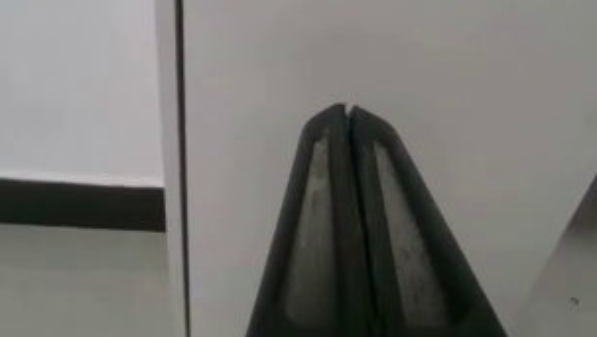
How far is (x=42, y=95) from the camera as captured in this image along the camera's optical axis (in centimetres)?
56.2

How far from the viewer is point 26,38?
1.722 feet

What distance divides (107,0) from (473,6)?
341 millimetres

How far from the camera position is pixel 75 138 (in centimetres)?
59.5

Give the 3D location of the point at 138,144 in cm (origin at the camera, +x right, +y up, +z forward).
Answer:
(-14.8, 2.3, 60.0)

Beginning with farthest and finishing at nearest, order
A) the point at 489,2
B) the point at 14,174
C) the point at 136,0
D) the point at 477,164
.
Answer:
1. the point at 14,174
2. the point at 136,0
3. the point at 477,164
4. the point at 489,2

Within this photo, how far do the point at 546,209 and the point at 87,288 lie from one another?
0.44m

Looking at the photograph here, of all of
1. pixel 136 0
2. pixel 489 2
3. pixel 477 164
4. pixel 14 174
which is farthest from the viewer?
pixel 14 174

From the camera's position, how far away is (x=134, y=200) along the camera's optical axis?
0.64 m

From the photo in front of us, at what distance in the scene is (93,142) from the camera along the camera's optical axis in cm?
59.7

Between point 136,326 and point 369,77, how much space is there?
0.41m

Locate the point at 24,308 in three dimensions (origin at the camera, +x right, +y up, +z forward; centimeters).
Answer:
(-25.1, -12.8, 59.5)

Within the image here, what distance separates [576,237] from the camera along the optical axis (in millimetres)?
570

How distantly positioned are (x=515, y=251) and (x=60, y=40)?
0.39m

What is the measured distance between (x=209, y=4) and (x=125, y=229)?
458mm

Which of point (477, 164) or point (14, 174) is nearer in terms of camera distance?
point (477, 164)

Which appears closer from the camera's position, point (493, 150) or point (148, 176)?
point (493, 150)

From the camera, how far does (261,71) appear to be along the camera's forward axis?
0.27 metres

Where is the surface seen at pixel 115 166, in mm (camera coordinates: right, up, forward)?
(-175, 3, 617)

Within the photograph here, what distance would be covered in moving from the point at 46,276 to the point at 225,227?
36.2 cm

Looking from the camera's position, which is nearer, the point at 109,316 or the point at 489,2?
the point at 489,2

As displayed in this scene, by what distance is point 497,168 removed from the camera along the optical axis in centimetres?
31.3

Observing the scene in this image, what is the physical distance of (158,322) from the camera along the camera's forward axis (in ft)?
1.97
